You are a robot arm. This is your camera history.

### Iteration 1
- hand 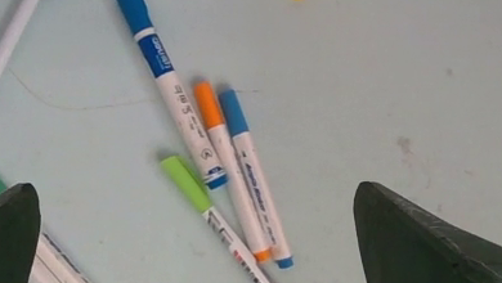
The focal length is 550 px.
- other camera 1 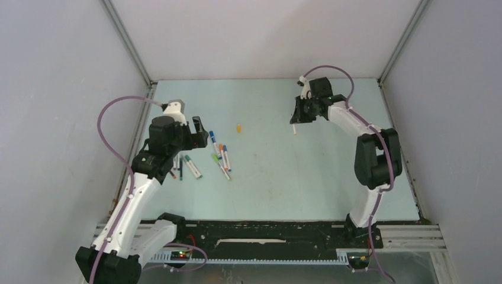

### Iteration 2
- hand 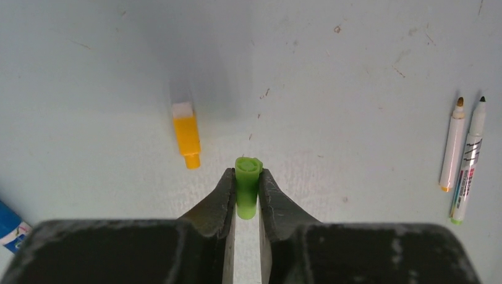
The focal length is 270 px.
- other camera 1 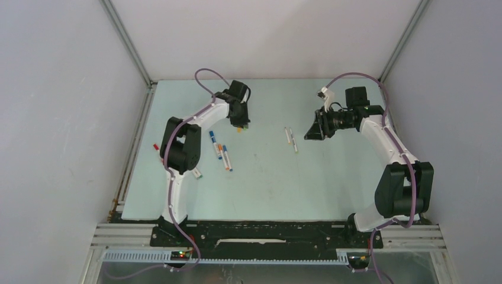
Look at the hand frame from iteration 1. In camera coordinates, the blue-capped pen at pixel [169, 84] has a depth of 35 cm.
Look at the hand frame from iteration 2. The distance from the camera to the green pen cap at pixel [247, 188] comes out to 13 cm.
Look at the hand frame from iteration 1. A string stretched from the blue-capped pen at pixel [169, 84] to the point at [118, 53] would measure 4 cm.
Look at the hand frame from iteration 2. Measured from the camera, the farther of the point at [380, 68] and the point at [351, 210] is the point at [351, 210].
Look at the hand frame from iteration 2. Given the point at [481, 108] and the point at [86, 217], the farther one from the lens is the point at [481, 108].
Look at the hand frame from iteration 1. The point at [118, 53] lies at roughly 36 cm from the camera.
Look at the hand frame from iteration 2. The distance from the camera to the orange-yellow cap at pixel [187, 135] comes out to 16 cm.
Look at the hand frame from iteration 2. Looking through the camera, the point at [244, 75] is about 16 cm away.
